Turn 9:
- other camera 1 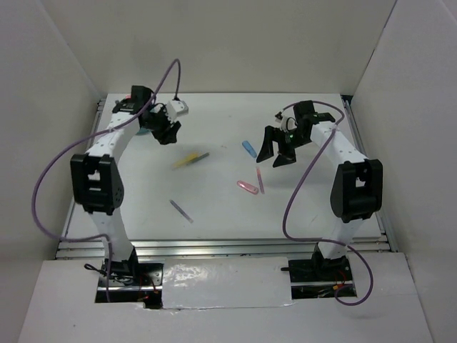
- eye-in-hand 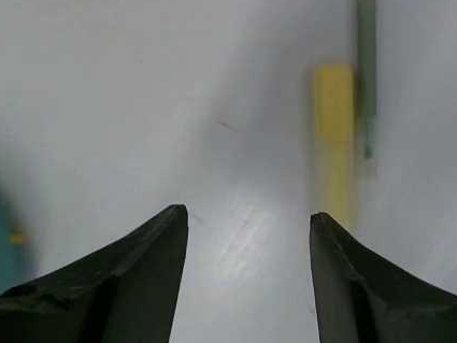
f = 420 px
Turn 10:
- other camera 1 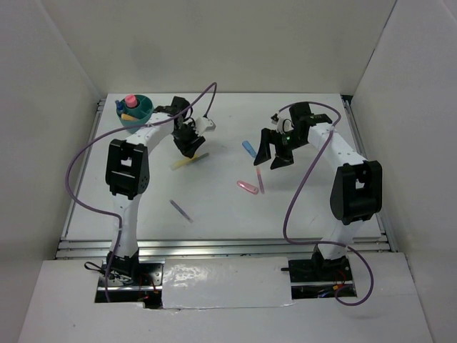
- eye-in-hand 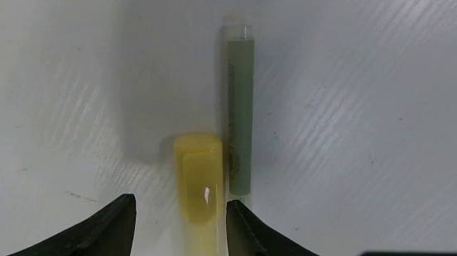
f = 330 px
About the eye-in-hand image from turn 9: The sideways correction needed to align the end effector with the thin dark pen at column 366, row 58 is 2.7 inches to the right.
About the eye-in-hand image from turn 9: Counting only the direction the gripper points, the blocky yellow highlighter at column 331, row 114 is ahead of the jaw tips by 4.1 inches.
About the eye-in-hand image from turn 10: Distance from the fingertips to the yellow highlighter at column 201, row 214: 0.9 inches.
